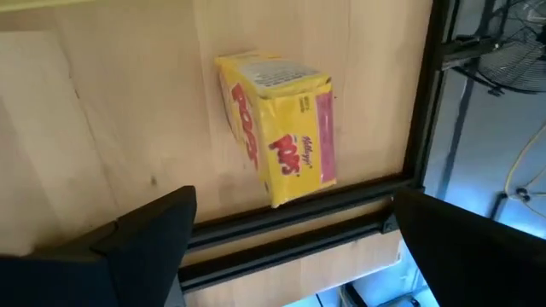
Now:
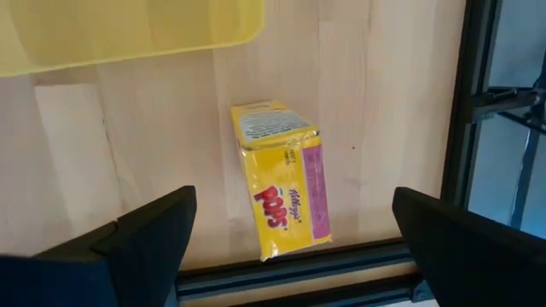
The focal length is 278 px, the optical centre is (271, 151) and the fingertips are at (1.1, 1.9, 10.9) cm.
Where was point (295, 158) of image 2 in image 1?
[309, 105]
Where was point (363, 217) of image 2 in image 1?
[344, 163]
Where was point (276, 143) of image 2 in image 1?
[291, 91]
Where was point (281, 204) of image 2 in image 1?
[295, 151]
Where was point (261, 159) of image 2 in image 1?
[277, 108]
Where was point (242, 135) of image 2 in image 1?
[251, 83]
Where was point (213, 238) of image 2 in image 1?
[203, 193]
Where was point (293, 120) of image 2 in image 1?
[298, 68]
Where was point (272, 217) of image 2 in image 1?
[286, 165]
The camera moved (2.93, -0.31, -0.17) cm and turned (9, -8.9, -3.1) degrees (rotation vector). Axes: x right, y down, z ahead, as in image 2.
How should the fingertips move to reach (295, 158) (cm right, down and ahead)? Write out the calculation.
Match in image 1: (309, 105)
Lens distortion: small
Without the rotation = (309, 105) rotated by (-9, 8.9, 3.1) degrees = (355, 152)
Shift in x = 355 - 295 = 60 px
Pixels from centre = 355 - 271 = 84 px
Depth = (focal length × move right - pixels from centre × move ahead) / shift = (278 × 2.93 - 84 × (-0.17)) / 60 = (814.54 - (-14.28)) / 60 = 828.82 / 60 = 13.8 cm
Right of the camera = (x - centre x) × depth / focal length = (295 - 271) × 13.8 / 278 = 1.2 cm
Down from the camera = (y - centre y) × depth / focal length = (158 - 151) × 13.8 / 278 = 0.3 cm
From the fingertips = (right, down, depth) - fingertips = (1.2, 0.3, 13.8) - (1.1, 1.9, 10.9) = (0.1, -1.6, 2.9) cm
Would the fingertips close on that exact spot? no
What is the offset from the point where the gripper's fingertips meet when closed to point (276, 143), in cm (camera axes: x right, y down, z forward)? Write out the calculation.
Match in image 1: (291, 91)
Lens distortion: small
Without the rotation = (291, 91) rotated by (-9, 8.9, 3.1) degrees = (337, 137)
Shift in x = 337 - 276 = 61 px
Pixels from centre = 337 - 271 = 66 px
Depth = (focal length × move right - pixels from centre × move ahead) / shift = (278 × 2.93 - 66 × (-0.17)) / 61 = (814.54 - (-11.22)) / 61 = 825.76 / 61 = 13.5 cm
Right of the camera = (x - centre x) × depth / focal length = (276 - 271) × 13.5 / 278 = 0.2 cm
Down from the camera = (y - centre y) × depth / focal length = (143 - 151) × 13.5 / 278 = -0.4 cm
From the fingertips = (right, down, depth) - fingertips = (0.2, -0.4, 13.5) - (1.1, 1.9, 10.9) = (-0.9, -2.3, 2.6) cm
Would the fingertips close on that exact spot? no
